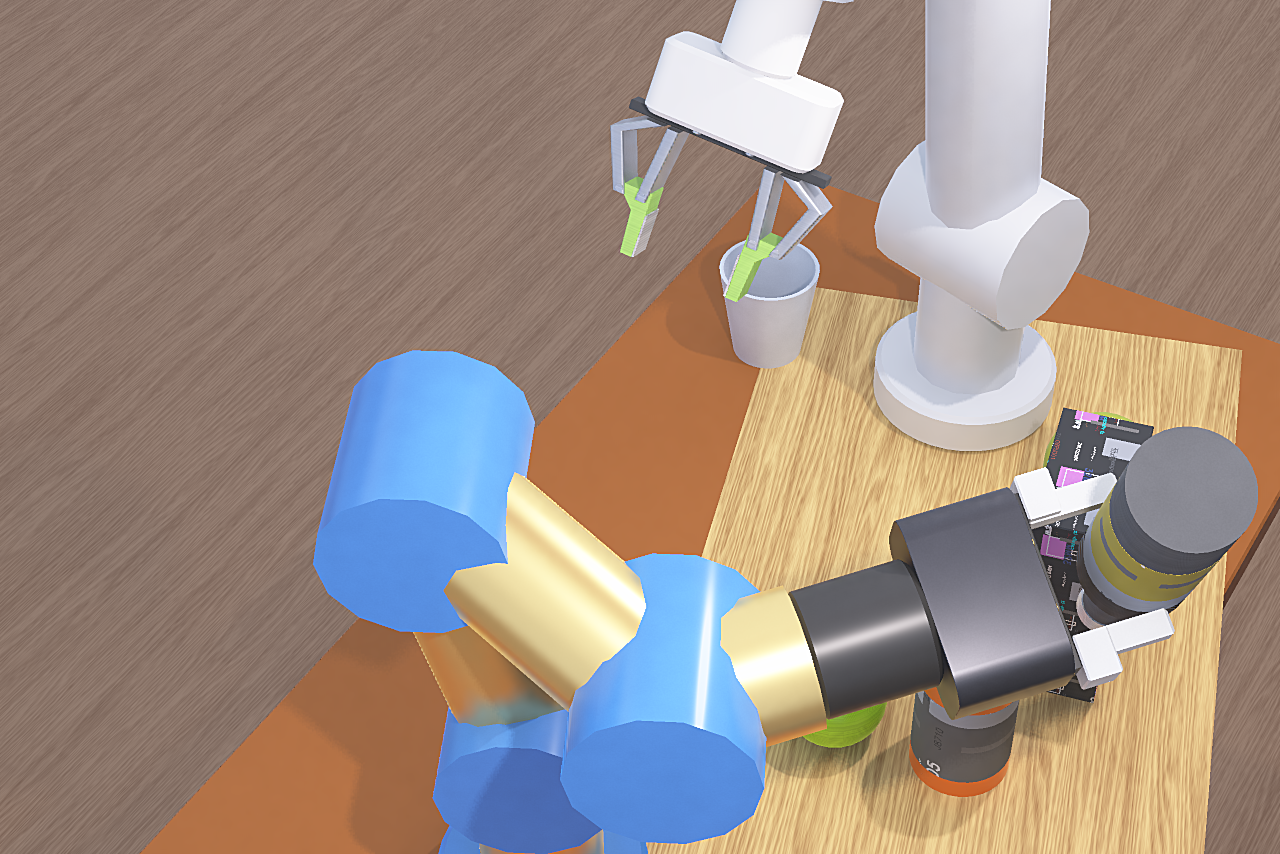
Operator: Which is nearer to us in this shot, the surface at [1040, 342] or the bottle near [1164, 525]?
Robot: The bottle near [1164, 525].
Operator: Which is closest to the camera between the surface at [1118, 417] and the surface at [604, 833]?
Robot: The surface at [604, 833].
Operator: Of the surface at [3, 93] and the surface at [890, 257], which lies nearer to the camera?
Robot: The surface at [890, 257].
